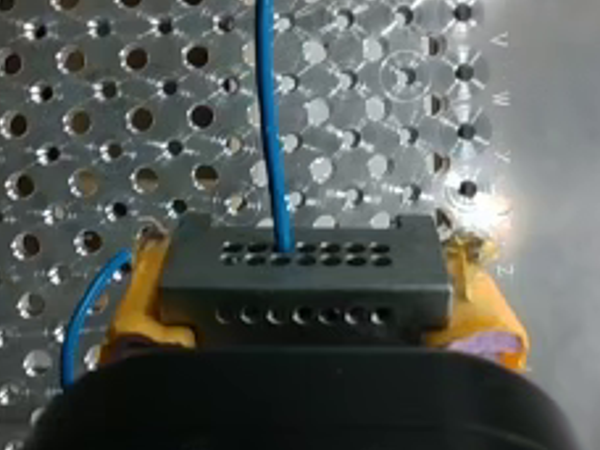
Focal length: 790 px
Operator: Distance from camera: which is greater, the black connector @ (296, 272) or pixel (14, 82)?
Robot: Pixel (14, 82), it's more distant.
